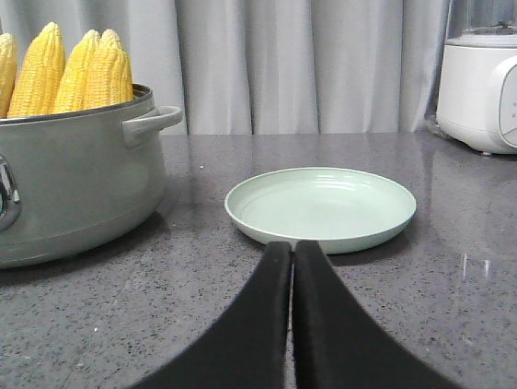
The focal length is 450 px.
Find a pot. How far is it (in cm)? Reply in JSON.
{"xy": [83, 174], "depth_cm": 38.2}
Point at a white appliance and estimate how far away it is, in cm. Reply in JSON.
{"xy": [513, 83], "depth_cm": 64.3}
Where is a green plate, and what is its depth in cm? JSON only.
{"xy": [348, 209], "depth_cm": 50.2}
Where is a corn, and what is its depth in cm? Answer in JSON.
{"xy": [38, 82], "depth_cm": 50.1}
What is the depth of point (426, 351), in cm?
29.7
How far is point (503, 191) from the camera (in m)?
0.570
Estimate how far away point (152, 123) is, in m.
0.412
